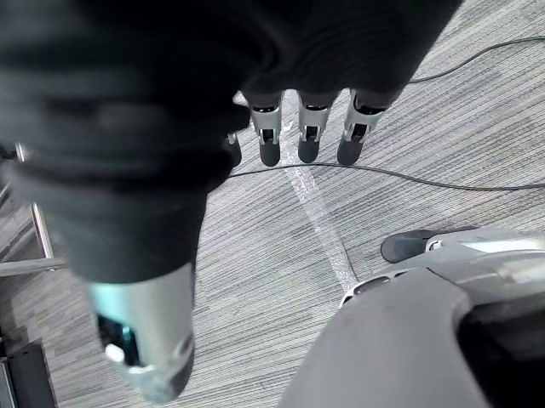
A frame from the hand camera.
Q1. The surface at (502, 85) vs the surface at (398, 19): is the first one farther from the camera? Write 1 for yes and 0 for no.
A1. 1

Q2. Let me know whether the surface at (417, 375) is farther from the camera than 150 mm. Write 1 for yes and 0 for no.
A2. 0

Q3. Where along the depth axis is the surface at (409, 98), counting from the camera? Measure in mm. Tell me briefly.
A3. Seen from the camera, the surface at (409, 98) lies at a depth of 540 mm.

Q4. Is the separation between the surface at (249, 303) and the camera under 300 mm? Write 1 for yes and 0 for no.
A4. 0

